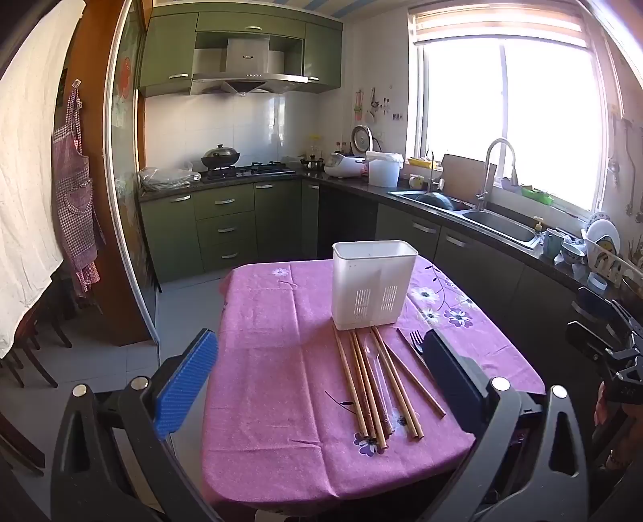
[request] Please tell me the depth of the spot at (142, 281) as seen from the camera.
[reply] 1.27 m
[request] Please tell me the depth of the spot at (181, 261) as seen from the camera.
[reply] 1.71 m
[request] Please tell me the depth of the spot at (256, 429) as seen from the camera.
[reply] 0.27 m
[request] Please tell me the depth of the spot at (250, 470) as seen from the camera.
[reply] 0.21 m
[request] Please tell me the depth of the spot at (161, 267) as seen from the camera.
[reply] 1.63 m
